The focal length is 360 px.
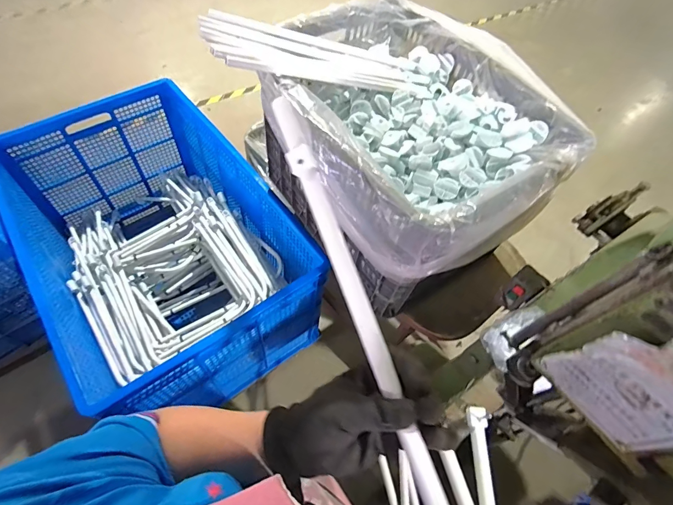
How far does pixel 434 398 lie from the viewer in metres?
0.263

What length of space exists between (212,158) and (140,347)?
80.6 centimetres

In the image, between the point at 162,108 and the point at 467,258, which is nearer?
the point at 467,258

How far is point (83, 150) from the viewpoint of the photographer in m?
1.428

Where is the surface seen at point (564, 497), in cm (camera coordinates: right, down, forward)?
(84.3, 91.3, 139.1)

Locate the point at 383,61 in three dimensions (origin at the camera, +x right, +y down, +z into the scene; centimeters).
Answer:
(11.3, -48.3, 96.0)

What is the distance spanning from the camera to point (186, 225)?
4.563ft

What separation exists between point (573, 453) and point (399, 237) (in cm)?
40.0

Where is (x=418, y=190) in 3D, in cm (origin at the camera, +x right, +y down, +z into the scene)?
(16.5, -12.7, 77.3)

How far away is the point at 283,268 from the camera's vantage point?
4.333 ft

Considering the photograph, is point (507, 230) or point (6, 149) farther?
point (6, 149)

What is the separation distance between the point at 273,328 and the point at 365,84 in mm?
723

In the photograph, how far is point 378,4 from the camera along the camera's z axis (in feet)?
3.125

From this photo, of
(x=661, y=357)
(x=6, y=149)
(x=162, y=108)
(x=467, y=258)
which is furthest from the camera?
(x=162, y=108)

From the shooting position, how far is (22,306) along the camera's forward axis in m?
1.189

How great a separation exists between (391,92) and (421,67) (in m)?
0.113

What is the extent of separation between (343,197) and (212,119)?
2.196m

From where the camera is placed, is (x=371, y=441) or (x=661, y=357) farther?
(x=371, y=441)

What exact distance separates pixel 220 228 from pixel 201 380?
0.546 metres

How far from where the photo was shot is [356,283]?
0.301m

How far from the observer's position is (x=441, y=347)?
5.280 ft

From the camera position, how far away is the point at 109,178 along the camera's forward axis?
1.576 metres

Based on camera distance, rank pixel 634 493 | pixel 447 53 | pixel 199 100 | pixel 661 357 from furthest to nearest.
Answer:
pixel 199 100 > pixel 447 53 > pixel 634 493 > pixel 661 357
